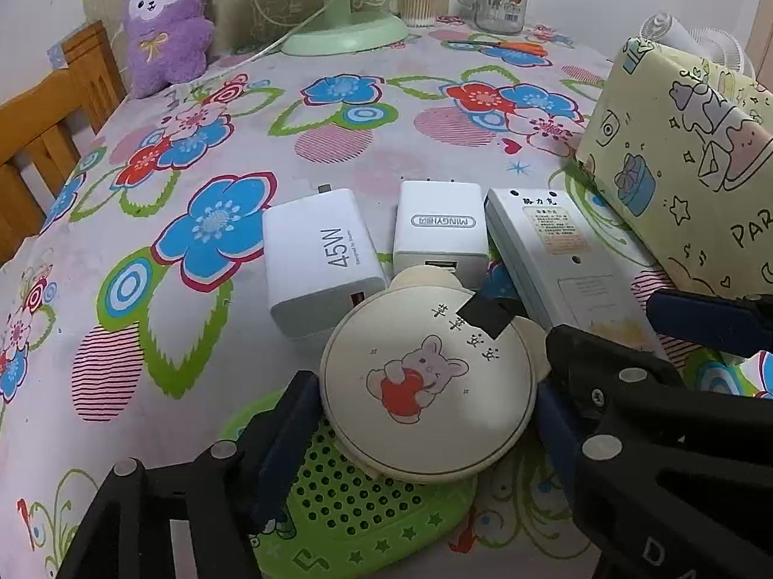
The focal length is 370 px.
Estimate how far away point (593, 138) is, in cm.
18.8
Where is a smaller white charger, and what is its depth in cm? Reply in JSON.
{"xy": [440, 231], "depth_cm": 15.0}
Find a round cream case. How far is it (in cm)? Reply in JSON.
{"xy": [428, 391], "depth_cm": 11.3}
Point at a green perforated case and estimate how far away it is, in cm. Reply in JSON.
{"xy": [363, 516], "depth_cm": 9.9}
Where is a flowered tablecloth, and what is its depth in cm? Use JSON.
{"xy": [392, 154], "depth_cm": 22.3}
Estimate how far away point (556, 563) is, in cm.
9.3
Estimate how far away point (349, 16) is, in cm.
38.1
